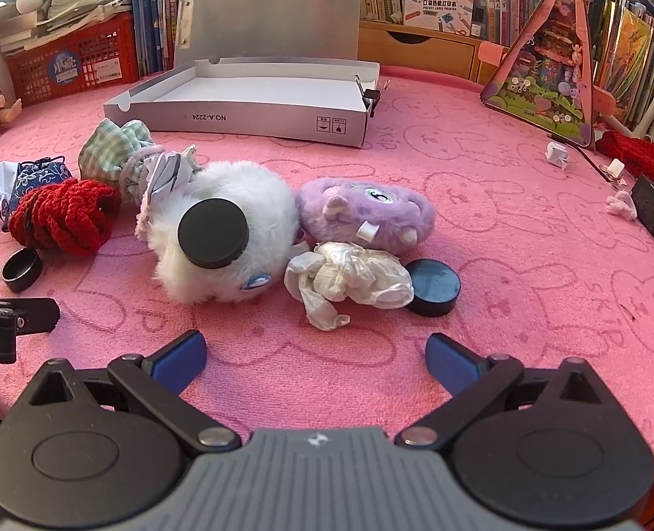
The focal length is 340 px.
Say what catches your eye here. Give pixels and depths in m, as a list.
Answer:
- white plush [272, 209]: 0.165 m
- pink triangular toy house [551, 73]: 0.358 m
- purple plush [365, 213]: 0.159 m

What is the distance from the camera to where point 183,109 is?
0.30 metres

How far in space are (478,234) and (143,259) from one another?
0.22 metres

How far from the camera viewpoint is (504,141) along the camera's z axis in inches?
13.68

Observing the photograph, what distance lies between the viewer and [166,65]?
520 millimetres

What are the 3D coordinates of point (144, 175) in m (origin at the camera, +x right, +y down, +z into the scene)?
(-0.119, -0.058, 0.198)

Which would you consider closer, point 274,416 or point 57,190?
point 274,416

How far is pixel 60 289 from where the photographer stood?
16.9cm

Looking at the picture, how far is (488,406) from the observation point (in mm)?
68

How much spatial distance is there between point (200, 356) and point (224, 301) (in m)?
0.04

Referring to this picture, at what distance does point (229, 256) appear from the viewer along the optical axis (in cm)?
14.7

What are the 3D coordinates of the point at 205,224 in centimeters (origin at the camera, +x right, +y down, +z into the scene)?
(-5.6, -1.9, 15.2)

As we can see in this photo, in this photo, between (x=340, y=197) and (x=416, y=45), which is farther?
(x=416, y=45)

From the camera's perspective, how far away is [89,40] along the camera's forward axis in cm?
44.4

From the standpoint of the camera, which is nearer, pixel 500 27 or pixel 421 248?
pixel 421 248

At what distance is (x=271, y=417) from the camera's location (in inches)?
5.23

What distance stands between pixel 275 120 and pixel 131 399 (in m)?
0.28

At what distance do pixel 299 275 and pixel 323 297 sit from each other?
16mm
